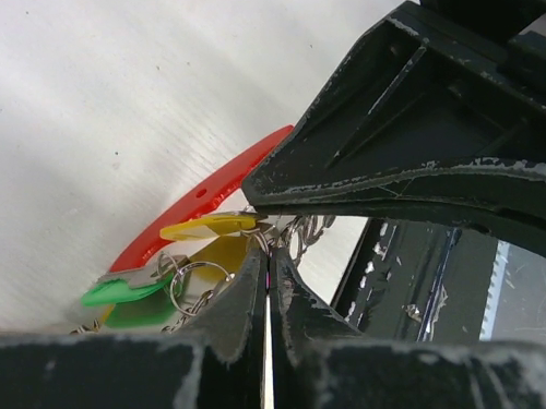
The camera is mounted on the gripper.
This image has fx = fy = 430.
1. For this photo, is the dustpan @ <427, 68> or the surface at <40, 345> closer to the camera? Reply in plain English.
I can't see the dustpan here.
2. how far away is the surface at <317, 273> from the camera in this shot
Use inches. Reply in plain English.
The estimated depth of the surface at <317, 273> from the camera is 10.5 in.
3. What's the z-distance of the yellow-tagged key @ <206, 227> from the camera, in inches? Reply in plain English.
The photo places the yellow-tagged key @ <206, 227> at a depth of 6.6 in.
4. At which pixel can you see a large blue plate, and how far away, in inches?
I can't find the large blue plate in this picture.
